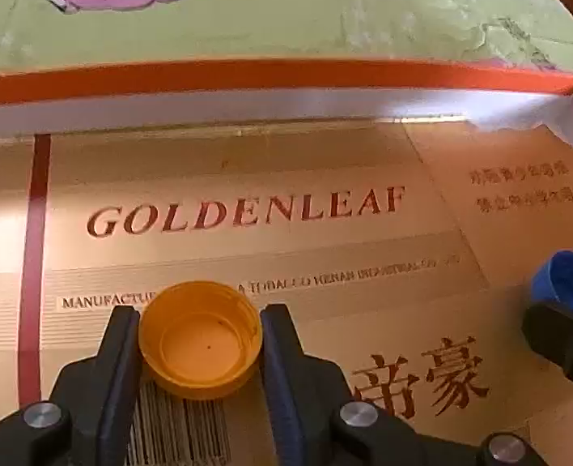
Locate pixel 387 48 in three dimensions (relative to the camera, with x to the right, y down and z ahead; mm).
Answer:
(55, -95, 245)

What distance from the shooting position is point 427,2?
0.284 meters

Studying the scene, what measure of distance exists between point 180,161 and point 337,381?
0.109 metres

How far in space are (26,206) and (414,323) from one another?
0.444ft

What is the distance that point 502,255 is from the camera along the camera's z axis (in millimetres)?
181

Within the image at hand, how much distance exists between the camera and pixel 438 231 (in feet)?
0.593

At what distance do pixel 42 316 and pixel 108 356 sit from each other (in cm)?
5.7

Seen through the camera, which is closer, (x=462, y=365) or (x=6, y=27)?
(x=462, y=365)

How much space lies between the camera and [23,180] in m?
0.156

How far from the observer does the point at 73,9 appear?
0.706 ft

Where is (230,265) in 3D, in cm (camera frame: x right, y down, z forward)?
(-1.8, 1.0, 15.7)

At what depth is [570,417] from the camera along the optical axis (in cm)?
15.2

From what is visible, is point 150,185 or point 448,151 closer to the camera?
point 150,185

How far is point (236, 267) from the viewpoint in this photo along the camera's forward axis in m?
0.157

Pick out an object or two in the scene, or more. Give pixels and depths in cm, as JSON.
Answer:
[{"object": "orange-rimmed tray", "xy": [256, 75], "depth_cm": 17.1}, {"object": "blue cap", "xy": [564, 284], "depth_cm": 15.6}, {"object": "orange bottle cap", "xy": [200, 351], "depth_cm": 11.6}]

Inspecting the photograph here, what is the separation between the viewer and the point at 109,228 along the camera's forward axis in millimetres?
155

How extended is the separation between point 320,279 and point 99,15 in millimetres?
168

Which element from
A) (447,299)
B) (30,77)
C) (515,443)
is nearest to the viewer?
(515,443)
